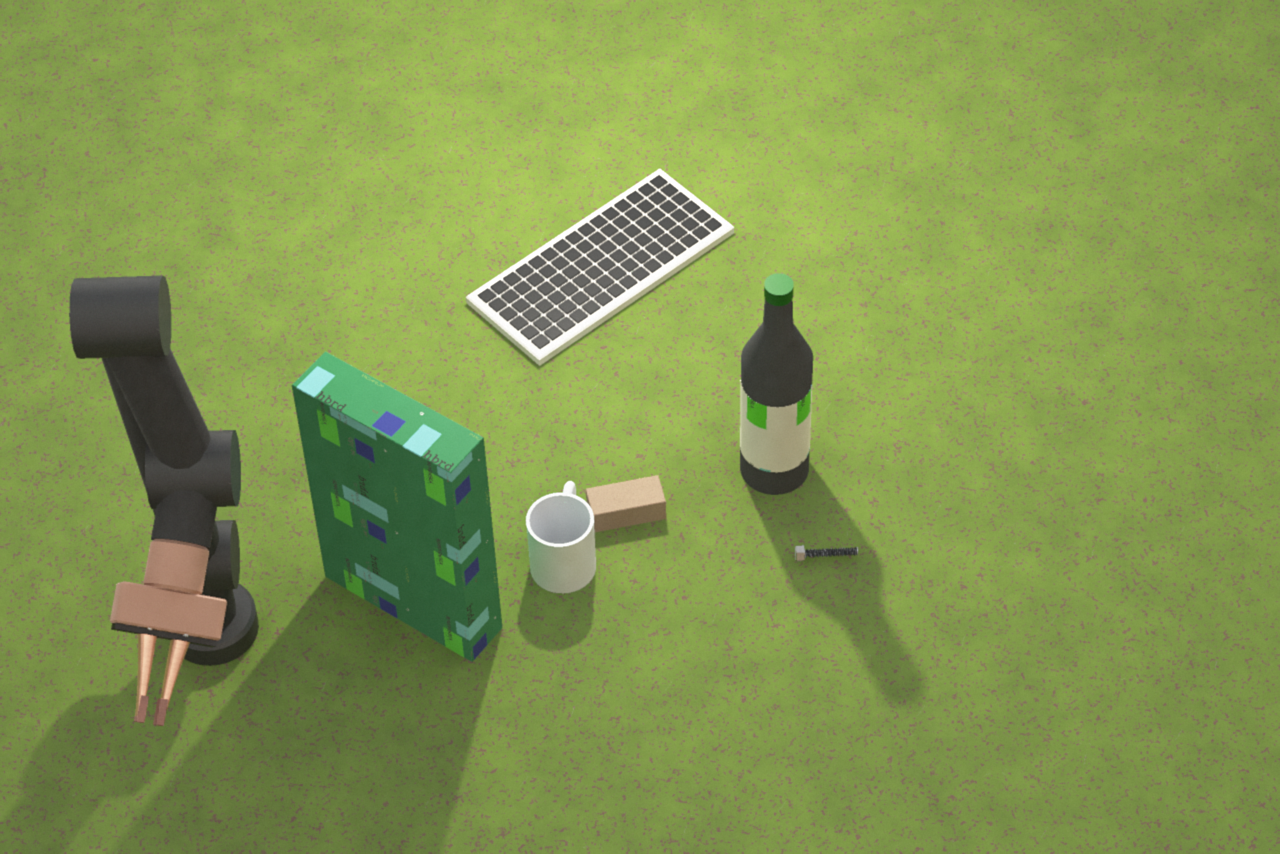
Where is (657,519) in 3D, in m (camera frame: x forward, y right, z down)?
(3.156, 0.019, 0.100)

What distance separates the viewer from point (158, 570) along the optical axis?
265.2 centimetres

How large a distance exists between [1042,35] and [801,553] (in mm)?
874

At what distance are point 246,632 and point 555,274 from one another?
23.66 inches

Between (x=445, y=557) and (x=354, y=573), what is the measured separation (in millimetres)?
184

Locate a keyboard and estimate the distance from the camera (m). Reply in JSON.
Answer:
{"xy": [599, 266], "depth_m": 3.376}

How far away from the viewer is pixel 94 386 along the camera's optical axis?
3296 mm

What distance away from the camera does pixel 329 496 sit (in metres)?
2.99

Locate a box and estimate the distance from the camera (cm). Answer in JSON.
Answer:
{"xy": [626, 503], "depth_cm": 313.4}

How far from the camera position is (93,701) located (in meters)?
3.02

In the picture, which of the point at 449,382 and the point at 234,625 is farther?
the point at 449,382

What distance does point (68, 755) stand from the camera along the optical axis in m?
2.98

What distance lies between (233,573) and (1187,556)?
1010 mm

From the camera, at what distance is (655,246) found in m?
3.39

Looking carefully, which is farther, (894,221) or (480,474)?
(894,221)

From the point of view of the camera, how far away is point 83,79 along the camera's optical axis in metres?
3.61

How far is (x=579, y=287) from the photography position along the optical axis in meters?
3.36

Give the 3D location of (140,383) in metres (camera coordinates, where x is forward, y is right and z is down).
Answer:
(2.593, -0.445, -0.039)

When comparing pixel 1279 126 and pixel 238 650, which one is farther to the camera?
pixel 1279 126
